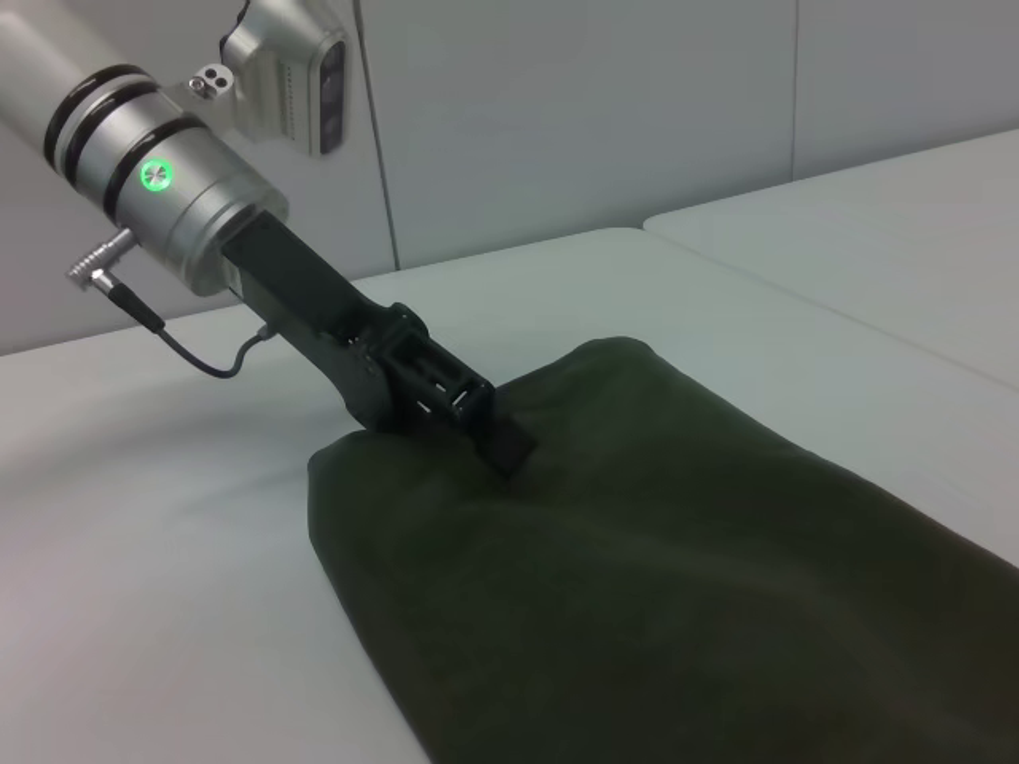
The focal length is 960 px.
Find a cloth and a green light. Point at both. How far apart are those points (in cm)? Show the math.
Cloth: pixel (685, 589), depth ≈ 35.6 cm
Green light: pixel (156, 174), depth ≈ 42.0 cm
Offset in the image plane ≈ 27.4 cm
Depth offset = 42.0 − 35.6 = 6.4 cm
Total distance = √(offset in the image plane² + depth offset²) = √(27.4² + 6.4²) = 28.1 cm
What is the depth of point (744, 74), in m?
0.832
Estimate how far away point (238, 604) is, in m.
0.393
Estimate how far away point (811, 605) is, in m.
0.341
